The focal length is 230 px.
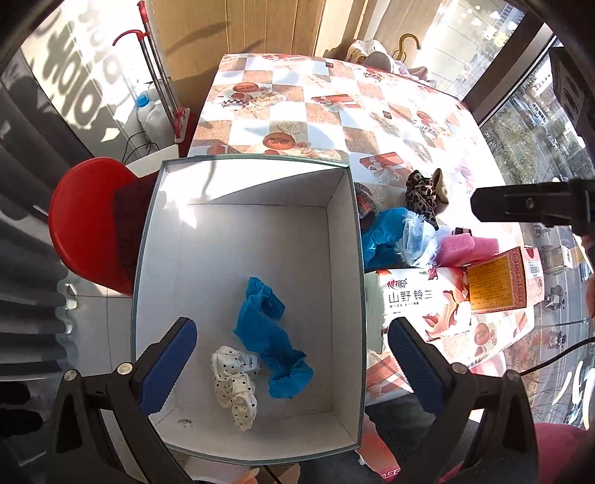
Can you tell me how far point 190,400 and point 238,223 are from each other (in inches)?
9.48

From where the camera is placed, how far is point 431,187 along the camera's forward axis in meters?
0.283

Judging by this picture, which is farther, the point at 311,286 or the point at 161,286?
the point at 311,286

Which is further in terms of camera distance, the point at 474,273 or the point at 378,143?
the point at 378,143

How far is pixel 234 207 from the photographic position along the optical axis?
30.0 centimetres

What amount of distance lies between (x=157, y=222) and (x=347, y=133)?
13.48 inches

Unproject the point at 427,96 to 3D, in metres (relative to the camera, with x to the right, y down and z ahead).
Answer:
(0.389, -0.453, 0.452)

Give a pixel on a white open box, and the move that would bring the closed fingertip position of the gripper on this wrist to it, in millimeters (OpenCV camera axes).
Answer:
(345,238), offset (57, -51, 105)

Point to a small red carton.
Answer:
[501, 279]

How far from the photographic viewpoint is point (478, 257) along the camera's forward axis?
23.2 centimetres

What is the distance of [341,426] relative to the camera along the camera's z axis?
0.189m

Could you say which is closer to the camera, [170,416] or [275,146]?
[170,416]

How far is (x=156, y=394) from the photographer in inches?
2.46

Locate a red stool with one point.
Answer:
[86,223]

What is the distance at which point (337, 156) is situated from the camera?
0.347 m

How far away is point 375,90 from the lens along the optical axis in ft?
1.377

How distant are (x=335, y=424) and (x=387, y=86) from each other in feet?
2.262

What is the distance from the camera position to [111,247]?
0.460m

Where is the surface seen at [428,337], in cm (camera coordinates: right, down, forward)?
(16.0, 9.7, 22.0)

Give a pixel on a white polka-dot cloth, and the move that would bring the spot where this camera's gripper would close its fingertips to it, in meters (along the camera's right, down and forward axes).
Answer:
(234, 379), offset (-0.054, 0.083, 0.057)

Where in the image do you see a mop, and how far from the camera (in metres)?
[160, 82], 0.533 metres

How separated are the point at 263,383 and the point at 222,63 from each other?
641 mm

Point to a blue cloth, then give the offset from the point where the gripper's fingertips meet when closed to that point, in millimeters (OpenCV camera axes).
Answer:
[271, 335], offset (-20, 45, 84)
